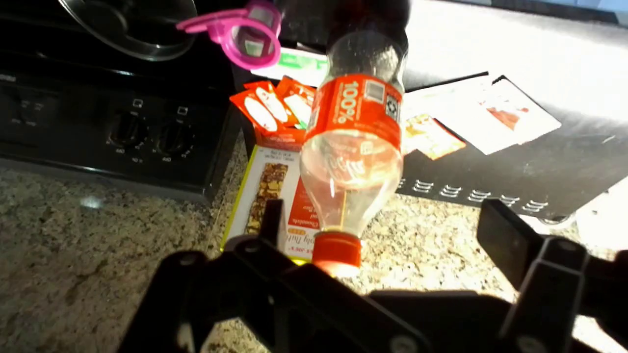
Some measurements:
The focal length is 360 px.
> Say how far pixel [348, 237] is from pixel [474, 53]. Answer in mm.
224 millimeters
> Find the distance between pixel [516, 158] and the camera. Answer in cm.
43 centimeters
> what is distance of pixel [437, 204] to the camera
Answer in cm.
65 centimeters
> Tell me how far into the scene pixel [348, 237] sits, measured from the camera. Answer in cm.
21 centimeters
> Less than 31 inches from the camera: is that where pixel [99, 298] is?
yes
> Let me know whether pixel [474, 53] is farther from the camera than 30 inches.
no
